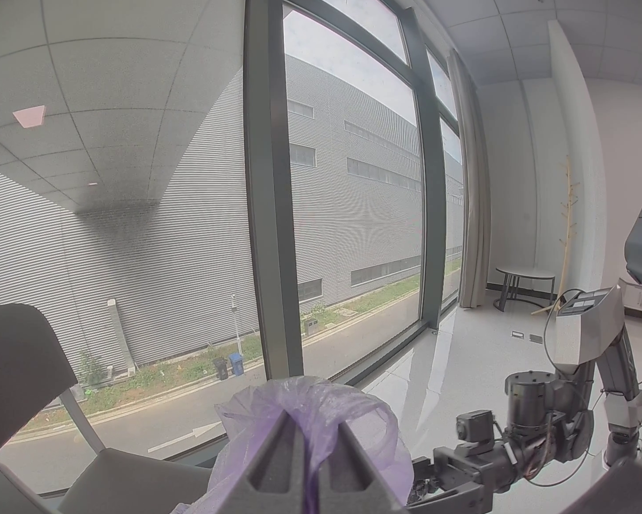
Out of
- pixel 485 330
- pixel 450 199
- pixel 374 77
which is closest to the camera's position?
pixel 374 77

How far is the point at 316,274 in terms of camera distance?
1015mm

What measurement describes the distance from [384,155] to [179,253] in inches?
49.51

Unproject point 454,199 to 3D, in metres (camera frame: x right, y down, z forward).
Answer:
(1.375, -0.618, 2.180)

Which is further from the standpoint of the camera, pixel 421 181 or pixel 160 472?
pixel 421 181

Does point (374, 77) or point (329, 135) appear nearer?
point (329, 135)

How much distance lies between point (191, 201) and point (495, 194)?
3575 mm

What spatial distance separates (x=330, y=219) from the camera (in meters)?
1.06

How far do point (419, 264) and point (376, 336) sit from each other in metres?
0.72

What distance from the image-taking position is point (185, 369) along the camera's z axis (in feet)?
2.12

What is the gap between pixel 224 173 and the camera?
71.7 cm

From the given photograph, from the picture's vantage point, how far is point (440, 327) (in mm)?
1827

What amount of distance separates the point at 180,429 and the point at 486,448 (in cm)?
94.1

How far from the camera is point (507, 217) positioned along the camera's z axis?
2.66 meters

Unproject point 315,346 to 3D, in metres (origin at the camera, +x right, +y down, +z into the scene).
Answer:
(-0.021, 0.423, 1.038)

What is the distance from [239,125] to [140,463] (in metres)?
1.01

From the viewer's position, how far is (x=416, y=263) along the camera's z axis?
5.670 feet

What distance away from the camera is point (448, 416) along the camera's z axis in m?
0.85

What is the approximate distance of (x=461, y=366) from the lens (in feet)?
4.07

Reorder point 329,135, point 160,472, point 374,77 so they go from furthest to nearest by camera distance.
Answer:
point 374,77 > point 329,135 > point 160,472

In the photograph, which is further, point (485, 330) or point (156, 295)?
point (485, 330)

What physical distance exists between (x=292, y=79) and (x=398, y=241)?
3.661 feet

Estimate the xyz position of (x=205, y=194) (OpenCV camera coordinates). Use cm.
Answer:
(-36.9, -21.0, 68.2)
